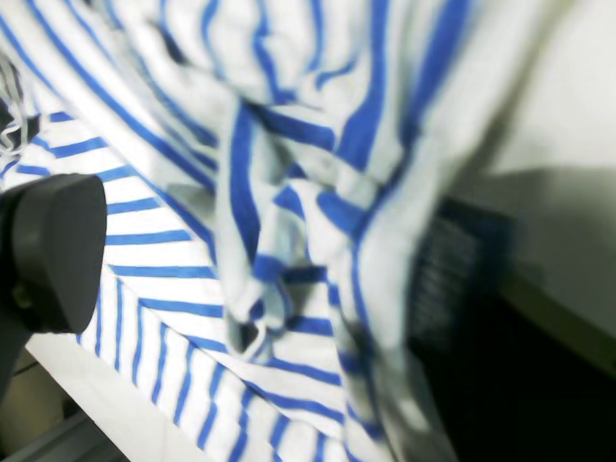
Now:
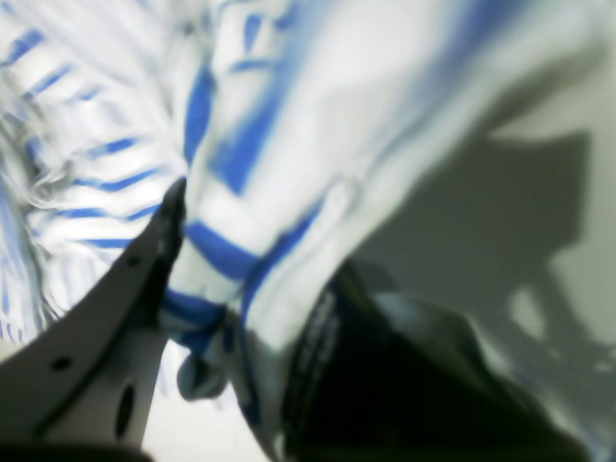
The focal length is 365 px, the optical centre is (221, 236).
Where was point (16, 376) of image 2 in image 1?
on the gripper
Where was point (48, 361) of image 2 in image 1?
on the gripper
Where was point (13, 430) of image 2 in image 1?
on the gripper
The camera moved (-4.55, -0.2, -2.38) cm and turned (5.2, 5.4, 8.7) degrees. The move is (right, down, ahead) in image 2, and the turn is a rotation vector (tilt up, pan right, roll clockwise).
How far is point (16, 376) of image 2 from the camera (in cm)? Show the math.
In image 1: it moves with the camera, so can't triangulate
Depth by eye ~ 5.5 cm
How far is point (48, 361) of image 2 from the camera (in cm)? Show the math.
In image 1: it moves with the camera, so can't triangulate
Depth by eye ~ 5.8 cm
